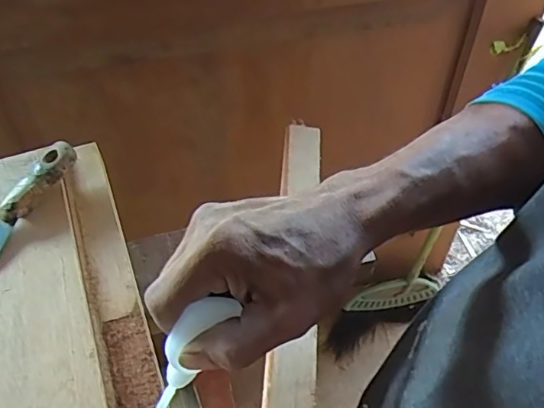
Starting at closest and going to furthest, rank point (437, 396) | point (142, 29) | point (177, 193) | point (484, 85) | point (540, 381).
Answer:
1. point (540, 381)
2. point (437, 396)
3. point (142, 29)
4. point (484, 85)
5. point (177, 193)

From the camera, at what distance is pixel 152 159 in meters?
1.02

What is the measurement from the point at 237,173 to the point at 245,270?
0.81 metres

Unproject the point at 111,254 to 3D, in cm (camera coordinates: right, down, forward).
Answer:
(-13.3, 4.2, 44.2)

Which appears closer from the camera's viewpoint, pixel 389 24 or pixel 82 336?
pixel 82 336

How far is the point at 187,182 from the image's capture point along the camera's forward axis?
107.4 cm

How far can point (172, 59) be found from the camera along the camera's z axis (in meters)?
0.85

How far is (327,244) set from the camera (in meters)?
0.29

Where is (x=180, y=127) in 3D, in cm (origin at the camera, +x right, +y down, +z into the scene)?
(-16.7, -13.9, 98.1)

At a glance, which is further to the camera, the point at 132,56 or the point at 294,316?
the point at 132,56

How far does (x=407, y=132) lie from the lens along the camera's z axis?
3.355ft

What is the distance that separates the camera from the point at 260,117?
3.190 ft

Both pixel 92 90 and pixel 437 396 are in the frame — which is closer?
pixel 437 396

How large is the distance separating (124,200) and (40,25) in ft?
1.33

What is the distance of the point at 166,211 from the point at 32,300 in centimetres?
70.2

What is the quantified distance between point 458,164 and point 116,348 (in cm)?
26.7

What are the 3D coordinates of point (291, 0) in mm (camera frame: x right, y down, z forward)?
(29, -304, 810)

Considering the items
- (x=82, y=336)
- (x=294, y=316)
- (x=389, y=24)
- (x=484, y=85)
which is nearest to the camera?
(x=294, y=316)

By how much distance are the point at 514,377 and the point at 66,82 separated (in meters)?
0.79

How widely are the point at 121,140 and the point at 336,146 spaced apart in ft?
1.31

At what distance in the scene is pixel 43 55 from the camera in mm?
793

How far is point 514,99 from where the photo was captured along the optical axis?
35.3 cm

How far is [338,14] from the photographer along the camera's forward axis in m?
0.85
